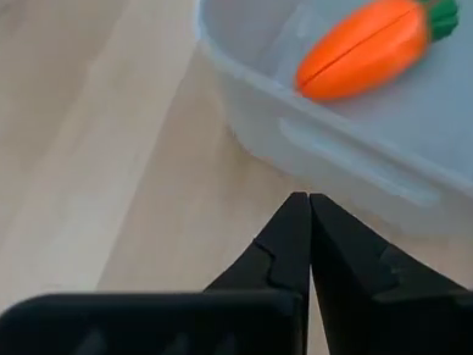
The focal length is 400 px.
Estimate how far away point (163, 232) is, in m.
0.175
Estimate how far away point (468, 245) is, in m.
0.184
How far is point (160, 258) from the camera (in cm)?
17.1
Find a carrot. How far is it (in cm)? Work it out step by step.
Position in the image: (383, 37)
Edge pixels: (354, 13), (398, 74)
Apparent size = √((398 - 354)² + (74 - 13)²) = 75 px
Real size ≈ 3.6 cm
Depth = focal length · real size / apparent size = 400 · 3.6 / 75 = 19.2 cm
